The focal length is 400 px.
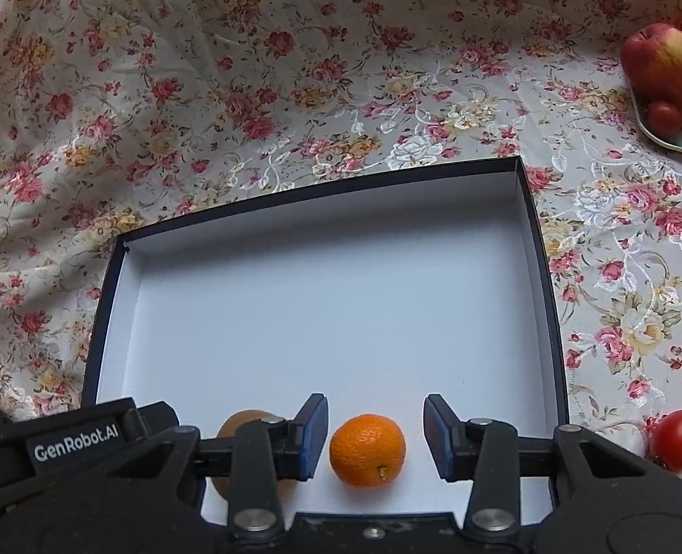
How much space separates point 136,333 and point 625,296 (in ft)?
1.197

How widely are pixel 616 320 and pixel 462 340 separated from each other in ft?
0.314

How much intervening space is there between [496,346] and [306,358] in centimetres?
11.6

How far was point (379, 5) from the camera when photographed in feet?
1.067

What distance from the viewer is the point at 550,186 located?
25.3 cm

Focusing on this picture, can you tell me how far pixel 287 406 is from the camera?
241 millimetres

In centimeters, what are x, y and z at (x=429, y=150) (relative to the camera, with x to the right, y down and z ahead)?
(6.8, -9.9, 30.2)

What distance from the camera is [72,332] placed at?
328 mm

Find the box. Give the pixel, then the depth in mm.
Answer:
[540,274], 190 mm

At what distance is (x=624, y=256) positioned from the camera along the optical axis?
0.695ft

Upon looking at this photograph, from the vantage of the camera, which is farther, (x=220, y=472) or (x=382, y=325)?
(x=382, y=325)

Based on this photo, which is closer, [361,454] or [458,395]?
[361,454]

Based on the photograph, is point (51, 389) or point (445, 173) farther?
point (51, 389)

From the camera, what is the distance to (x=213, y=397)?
10.30 inches

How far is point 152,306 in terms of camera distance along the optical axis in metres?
0.318

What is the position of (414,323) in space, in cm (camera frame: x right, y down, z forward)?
(4.3, 2.8, 23.7)

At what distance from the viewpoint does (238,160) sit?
1.239 ft

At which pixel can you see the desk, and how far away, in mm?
(638,274), 204 mm

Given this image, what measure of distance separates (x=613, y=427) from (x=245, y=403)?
22.4 cm
